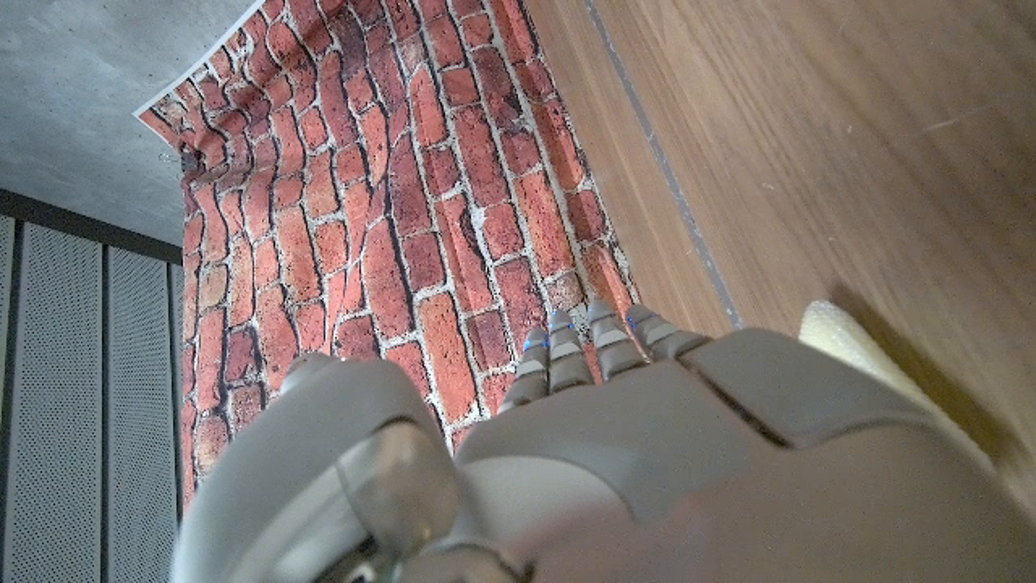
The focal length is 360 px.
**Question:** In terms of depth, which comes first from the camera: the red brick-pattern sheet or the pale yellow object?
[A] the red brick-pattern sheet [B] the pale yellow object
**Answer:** B

